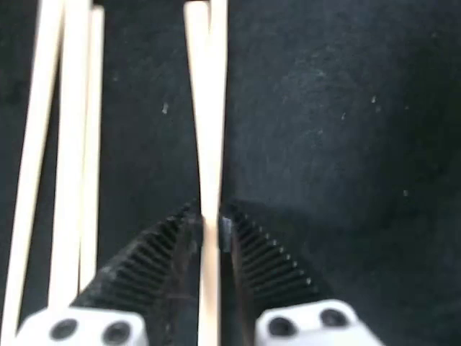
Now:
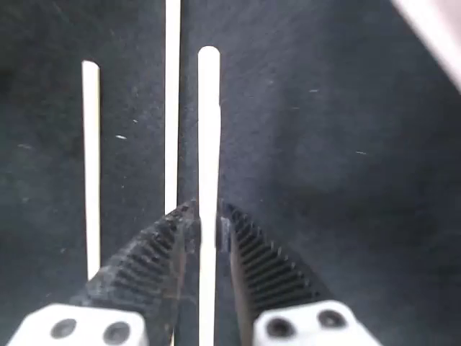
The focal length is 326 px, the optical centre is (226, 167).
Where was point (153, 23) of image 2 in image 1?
out of view
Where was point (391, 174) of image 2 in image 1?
[432, 233]
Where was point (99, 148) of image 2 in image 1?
[57, 103]
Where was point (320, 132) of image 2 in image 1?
[370, 163]
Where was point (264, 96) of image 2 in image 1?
[317, 94]
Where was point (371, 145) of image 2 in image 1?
[424, 195]
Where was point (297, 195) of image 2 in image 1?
[312, 232]
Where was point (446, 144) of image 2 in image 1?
out of view
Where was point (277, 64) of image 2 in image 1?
[350, 55]
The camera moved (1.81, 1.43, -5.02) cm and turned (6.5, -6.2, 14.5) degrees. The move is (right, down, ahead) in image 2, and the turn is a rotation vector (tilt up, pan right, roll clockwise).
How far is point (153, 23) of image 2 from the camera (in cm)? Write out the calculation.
Same point in image 1: out of view, so can't triangulate
Depth ≈ 14.7 cm
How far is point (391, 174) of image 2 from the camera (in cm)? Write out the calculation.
Same point in image 1: (432, 233)
Lens distortion: small
Without the rotation = (432, 233) rotated by (-6.5, 6.2, -14.5) degrees = (507, 214)
Shift in x = 507 - 391 = 116 px
Pixels from centre = 507 - 226 = 281 px
Depth = (focal length × move right - pixels from centre × move ahead) / shift = (326 × 1.81 - 281 × (-5.02)) / 116 = (590.06 - (-1410.62)) / 116 = 2000.68 / 116 = 17.2 cm
